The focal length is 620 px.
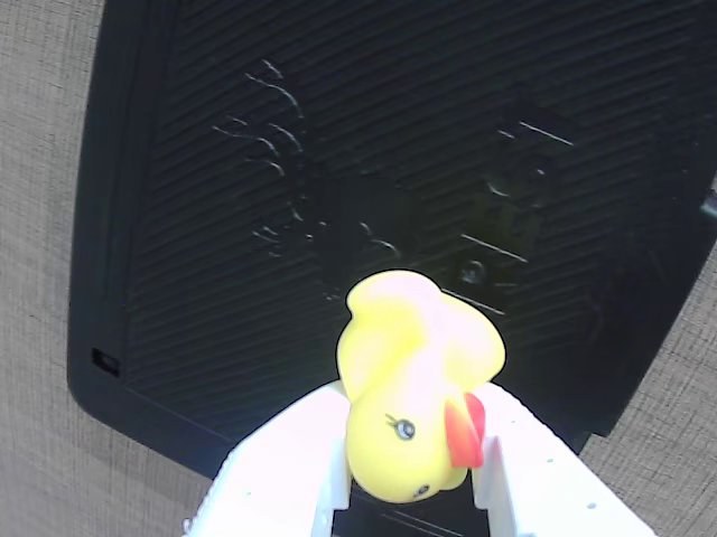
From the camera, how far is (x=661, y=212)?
0.316 feet

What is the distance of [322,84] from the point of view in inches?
3.90

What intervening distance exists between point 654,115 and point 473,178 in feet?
0.108

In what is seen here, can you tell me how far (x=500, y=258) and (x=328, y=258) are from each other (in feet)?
0.101

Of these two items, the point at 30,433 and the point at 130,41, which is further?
the point at 30,433

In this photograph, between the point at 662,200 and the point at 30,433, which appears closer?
the point at 662,200

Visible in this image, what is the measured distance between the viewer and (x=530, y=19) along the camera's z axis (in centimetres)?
8.8

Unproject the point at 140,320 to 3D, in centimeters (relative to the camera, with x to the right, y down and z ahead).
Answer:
(-6.0, 1.3, 12.8)

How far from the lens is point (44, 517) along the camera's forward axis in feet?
0.633

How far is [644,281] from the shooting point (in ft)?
0.335

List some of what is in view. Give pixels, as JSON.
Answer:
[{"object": "yellow duck", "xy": [409, 386]}]

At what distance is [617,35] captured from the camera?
0.086m

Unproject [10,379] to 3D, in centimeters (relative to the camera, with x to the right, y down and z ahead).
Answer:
(-13.1, 3.8, 16.0)

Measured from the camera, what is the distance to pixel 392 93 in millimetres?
97

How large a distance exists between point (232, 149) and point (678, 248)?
8.2 cm

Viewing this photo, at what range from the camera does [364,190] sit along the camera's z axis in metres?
0.106

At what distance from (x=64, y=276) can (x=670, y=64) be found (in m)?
0.144

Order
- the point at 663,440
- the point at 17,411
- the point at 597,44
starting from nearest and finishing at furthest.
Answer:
the point at 597,44
the point at 663,440
the point at 17,411
